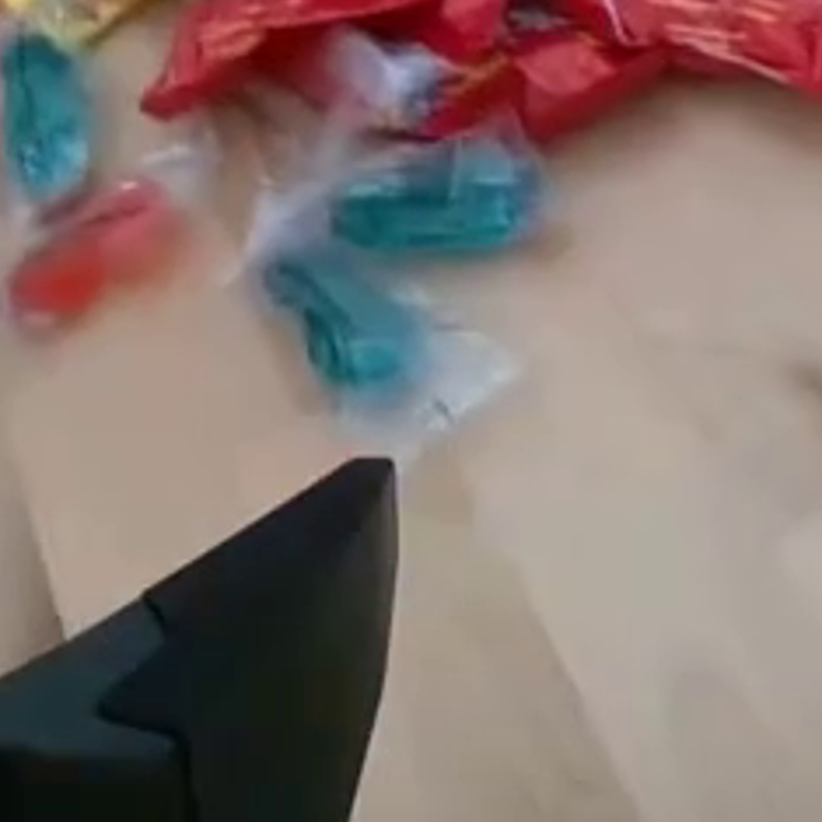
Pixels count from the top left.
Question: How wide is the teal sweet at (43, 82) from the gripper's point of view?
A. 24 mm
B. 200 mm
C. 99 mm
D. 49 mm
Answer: A

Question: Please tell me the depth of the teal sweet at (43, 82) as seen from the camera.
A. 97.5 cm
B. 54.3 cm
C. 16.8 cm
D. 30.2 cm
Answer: D

